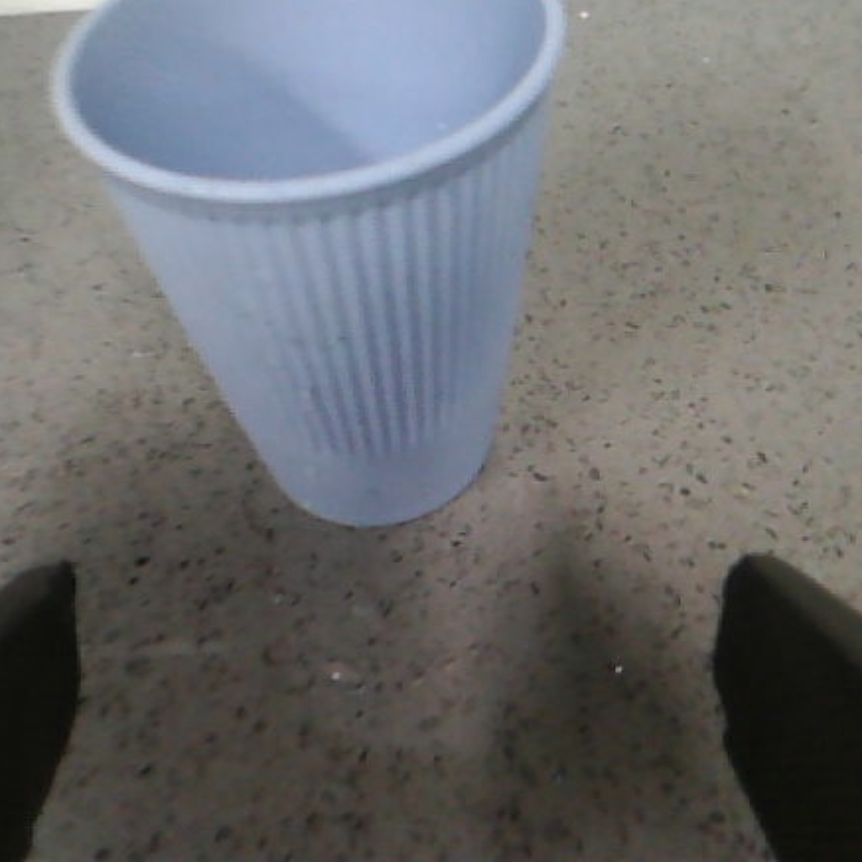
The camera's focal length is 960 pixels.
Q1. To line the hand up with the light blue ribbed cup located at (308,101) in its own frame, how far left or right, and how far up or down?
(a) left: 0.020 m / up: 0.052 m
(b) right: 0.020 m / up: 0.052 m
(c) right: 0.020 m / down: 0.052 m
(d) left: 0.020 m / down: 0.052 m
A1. a

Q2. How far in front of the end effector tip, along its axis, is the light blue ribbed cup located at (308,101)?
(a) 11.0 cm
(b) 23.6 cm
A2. a

